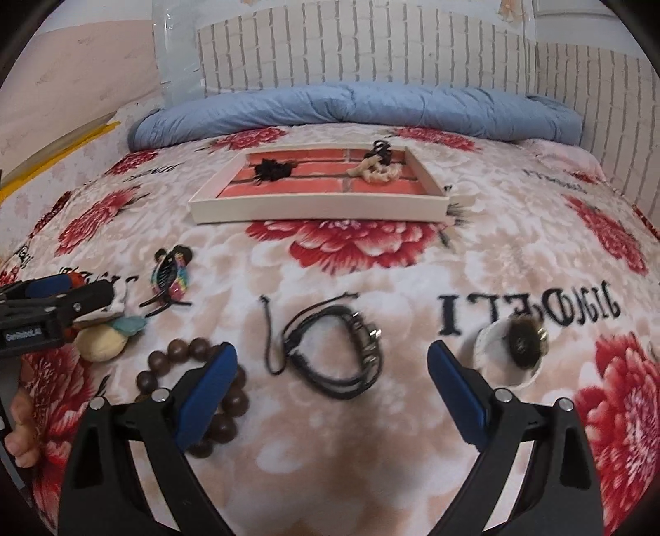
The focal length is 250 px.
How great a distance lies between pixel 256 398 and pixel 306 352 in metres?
0.049

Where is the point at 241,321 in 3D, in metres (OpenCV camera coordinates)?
(-0.073, 0.042, 0.196)

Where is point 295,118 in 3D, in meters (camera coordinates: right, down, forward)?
(-0.124, -0.532, 0.774)

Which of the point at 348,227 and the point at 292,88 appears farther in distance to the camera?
the point at 292,88

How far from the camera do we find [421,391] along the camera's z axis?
14.2cm

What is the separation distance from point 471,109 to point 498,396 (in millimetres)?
978

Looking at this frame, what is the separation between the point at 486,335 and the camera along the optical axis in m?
0.158

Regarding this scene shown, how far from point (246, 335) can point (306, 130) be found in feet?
2.346

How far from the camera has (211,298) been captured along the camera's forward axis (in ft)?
0.713

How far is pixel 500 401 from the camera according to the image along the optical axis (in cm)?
6.2

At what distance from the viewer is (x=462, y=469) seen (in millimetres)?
95

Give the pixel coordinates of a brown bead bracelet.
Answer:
[235,403]

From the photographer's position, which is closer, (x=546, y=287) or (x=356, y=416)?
(x=356, y=416)

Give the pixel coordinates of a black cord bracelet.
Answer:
(334, 350)

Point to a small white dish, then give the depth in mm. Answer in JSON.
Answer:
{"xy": [505, 356], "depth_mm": 157}

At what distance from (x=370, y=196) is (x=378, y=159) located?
0.499 ft

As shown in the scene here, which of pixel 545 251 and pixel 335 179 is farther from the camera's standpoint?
pixel 335 179

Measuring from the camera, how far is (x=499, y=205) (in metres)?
0.330

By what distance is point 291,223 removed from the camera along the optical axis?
1.006 feet

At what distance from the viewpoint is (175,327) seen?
0.189 m
